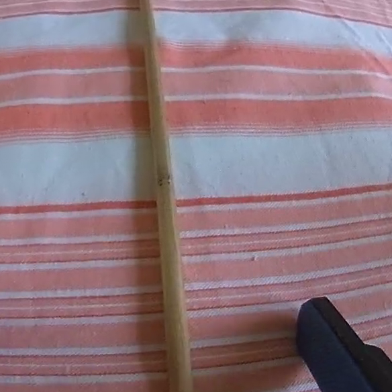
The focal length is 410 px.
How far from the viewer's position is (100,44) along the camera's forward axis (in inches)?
6.61

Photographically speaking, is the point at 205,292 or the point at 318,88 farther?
the point at 318,88

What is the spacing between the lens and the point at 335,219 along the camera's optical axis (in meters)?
0.136

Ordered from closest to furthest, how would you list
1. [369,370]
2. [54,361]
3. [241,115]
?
[369,370]
[54,361]
[241,115]

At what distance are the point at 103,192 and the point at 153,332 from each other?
4.7cm

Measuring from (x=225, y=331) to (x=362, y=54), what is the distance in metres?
0.155

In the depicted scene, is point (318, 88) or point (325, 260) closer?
point (325, 260)

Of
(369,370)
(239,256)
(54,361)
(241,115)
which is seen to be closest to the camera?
(369,370)

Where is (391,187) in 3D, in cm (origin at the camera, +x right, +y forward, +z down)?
(7.5, 14.6, -0.3)

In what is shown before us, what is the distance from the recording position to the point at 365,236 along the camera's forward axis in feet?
0.438

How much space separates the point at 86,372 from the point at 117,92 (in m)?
0.102

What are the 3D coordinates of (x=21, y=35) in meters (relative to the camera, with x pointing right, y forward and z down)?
(-0.078, 0.167, -0.074)

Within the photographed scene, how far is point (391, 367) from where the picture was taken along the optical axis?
3.06 inches

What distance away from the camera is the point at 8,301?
10.5cm

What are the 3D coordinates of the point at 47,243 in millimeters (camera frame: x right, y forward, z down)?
(-44, 116, 14)

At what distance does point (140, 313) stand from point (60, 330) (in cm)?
2.2

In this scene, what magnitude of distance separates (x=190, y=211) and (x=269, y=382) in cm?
5.7

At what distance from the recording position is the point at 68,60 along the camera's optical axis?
0.160 m

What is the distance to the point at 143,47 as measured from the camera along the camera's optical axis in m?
0.170

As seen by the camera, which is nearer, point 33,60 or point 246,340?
point 246,340

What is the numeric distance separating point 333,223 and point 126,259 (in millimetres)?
69

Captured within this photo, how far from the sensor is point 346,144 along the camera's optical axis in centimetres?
15.5

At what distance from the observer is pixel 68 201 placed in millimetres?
125
